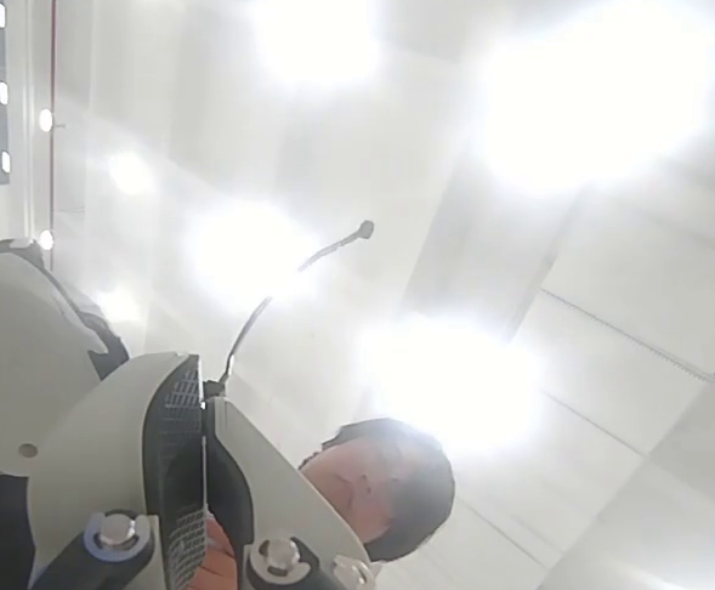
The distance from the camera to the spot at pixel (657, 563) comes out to 473 cm.
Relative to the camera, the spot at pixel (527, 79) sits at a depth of 462 cm.
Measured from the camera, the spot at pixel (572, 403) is 500 cm away.
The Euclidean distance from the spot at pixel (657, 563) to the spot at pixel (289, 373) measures 348 cm.
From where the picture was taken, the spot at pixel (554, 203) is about 475 cm away.
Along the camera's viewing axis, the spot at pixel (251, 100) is 531 cm out.
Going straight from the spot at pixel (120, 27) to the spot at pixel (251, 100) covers 175 cm.
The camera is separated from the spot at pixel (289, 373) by 594 cm.
